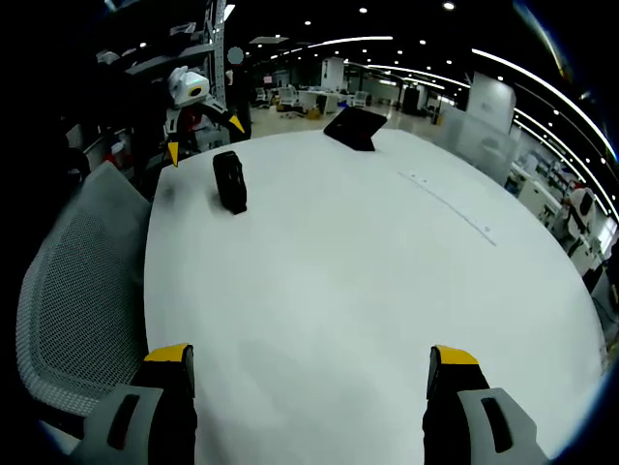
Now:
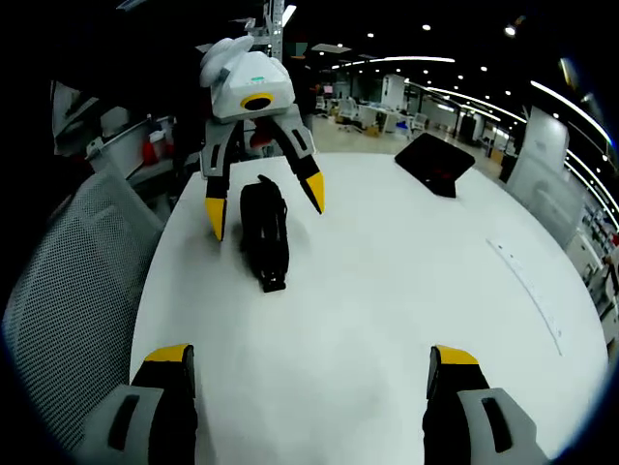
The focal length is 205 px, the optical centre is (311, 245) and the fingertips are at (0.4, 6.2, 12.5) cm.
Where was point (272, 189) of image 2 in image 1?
[231, 155]
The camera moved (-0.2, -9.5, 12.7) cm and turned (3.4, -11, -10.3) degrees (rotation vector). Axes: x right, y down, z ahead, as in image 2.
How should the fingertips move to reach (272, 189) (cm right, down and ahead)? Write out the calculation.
Same point in image 1: (231, 155)
Lens distortion: too large to triangulate
Depth: about 21.6 cm
Right of the camera: about -4.3 cm
Down from the camera: about -6.2 cm
From the fingertips = (right, down, depth) - fingertips = (-4.3, -6.2, 21.6) - (0.4, 6.2, 12.5) = (-4.7, -12.4, 9.1) cm
Would closing now pinch that exact spot? no
